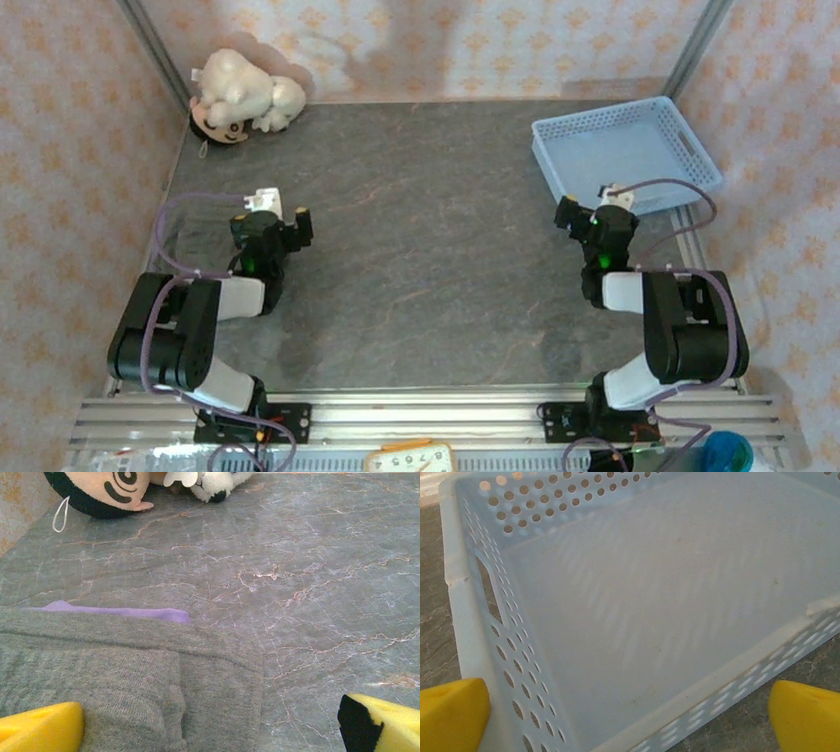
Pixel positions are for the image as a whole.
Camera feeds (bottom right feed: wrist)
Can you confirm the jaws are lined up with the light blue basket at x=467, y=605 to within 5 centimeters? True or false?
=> false
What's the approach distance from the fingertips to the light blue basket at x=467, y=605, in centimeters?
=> ~4.3 centimeters
